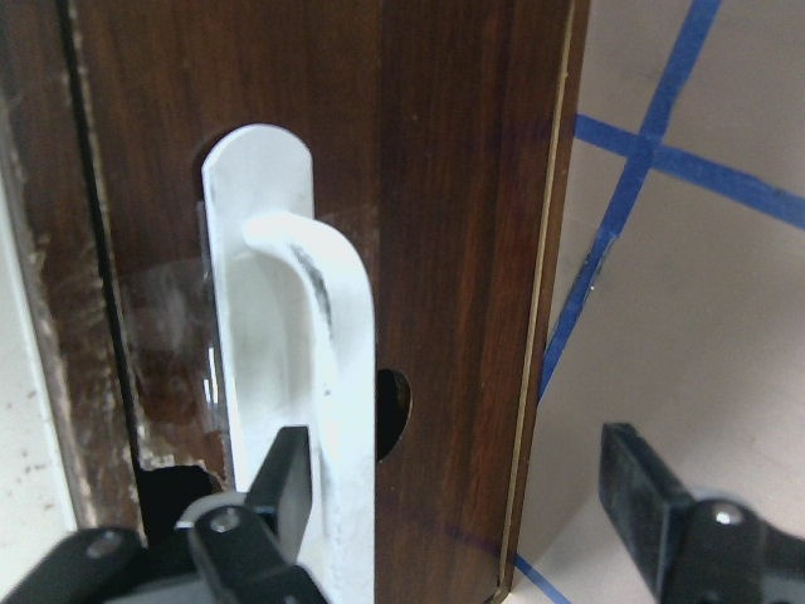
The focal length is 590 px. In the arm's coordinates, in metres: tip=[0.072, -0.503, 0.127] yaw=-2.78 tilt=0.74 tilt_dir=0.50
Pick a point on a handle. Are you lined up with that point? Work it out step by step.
Handle: at (315, 366)
Spot straight below the gripper: (647, 324)
Error right in the image ≈ -0.012 m
Error up in the image ≈ 0.030 m (as if seen from straight overhead; perspective puts the point's pixel below the landing spot)
Image right, in the arm's axes = (cos(yaw), sin(yaw)) = (cos(-2.78), sin(-2.78)) = (-0.935, -0.354)
Image up, in the arm's axes = (-sin(yaw), cos(yaw)) = (0.354, -0.935)
Move = error right × image right + error up × image up = -0.012 × (-0.935, -0.354) + 0.030 × (0.354, -0.935) = (0.022, -0.024) m
Goal = tip + move = (0.072, -0.503) + (0.022, -0.024) = (0.094, -0.527) m
Length of the move = √(0.022² + (-0.024)²) = 0.033 m
Lined up (within 0.02 m)? 0.033 ≥ 0.02, so no
